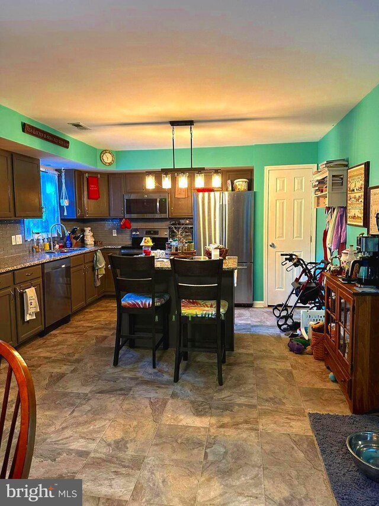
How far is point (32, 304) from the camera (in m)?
3.77
